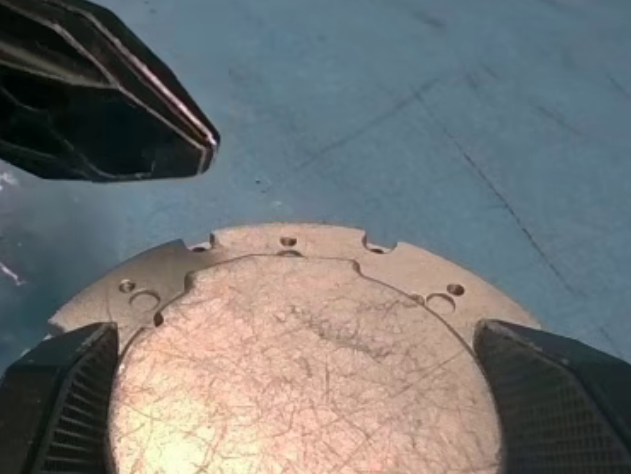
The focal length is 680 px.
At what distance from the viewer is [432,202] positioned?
0.200 m

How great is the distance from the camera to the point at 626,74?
271mm

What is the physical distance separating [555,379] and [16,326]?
11.8 centimetres

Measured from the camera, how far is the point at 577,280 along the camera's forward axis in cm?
18.7

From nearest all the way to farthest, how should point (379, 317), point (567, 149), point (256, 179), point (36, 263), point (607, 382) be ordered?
point (607, 382) → point (379, 317) → point (36, 263) → point (256, 179) → point (567, 149)

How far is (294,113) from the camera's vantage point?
0.223 meters

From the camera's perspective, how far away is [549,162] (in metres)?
0.223

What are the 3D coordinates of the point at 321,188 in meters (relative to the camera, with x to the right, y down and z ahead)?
(0.001, -0.014, 0.197)

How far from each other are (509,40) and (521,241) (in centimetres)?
11.7

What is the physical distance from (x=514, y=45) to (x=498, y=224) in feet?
0.354

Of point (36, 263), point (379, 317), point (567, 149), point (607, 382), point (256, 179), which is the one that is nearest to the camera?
point (607, 382)

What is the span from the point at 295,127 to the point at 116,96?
0.118m

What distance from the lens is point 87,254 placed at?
16.7 cm

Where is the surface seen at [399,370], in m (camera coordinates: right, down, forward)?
(0.012, 0.019, 0.099)

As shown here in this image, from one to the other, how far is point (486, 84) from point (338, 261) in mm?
158

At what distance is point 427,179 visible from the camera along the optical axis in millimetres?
208

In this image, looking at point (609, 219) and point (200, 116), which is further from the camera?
point (609, 219)

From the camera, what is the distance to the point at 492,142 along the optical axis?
22.6cm

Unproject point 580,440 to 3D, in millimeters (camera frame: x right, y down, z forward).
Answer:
(30, 23, 80)

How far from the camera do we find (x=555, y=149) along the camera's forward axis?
22.9cm

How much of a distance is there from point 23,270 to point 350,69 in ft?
0.457

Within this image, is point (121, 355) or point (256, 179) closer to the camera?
point (121, 355)

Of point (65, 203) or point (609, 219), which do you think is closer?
point (65, 203)
